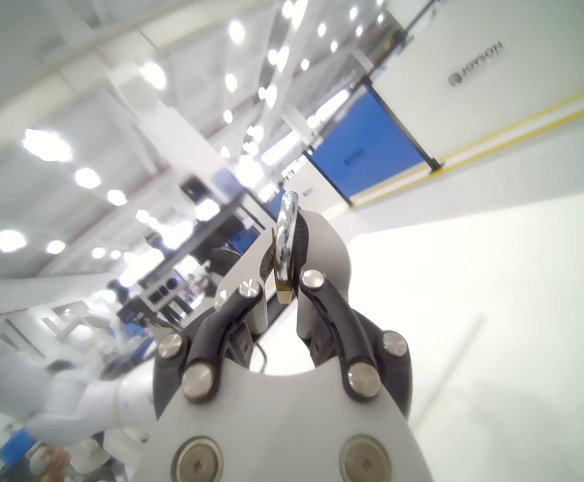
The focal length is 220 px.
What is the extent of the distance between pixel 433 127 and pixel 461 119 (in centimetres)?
22.8

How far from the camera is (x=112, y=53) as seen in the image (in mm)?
2855

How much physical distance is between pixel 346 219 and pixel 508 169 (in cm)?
210.4

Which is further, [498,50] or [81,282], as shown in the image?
[81,282]

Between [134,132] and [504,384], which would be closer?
[504,384]

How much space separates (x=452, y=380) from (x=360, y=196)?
3246 millimetres

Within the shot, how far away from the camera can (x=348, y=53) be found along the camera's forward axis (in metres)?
6.299

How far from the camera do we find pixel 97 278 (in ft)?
18.571

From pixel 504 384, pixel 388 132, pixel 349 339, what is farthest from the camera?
pixel 388 132

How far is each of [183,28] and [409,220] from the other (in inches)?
166.81

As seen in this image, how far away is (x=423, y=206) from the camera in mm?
1840

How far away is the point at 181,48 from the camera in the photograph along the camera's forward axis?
11.504 ft

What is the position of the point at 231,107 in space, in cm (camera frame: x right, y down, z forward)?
(-146.9, -306.3, 542.3)

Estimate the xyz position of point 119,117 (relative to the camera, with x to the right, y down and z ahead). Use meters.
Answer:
(-3.022, -1.985, 3.711)

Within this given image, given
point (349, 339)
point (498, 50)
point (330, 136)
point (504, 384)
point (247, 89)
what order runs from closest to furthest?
point (349, 339)
point (504, 384)
point (498, 50)
point (330, 136)
point (247, 89)

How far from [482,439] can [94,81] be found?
4507 millimetres

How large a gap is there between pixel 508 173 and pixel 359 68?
7046mm

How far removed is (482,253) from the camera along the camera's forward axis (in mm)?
326

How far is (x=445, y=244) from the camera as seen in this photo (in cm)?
40.2

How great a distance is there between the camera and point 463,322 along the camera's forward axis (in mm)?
270

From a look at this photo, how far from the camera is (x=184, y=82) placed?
403.7 cm

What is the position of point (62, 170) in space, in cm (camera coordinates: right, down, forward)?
(-399.1, -104.2, 357.5)

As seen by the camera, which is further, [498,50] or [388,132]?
[388,132]
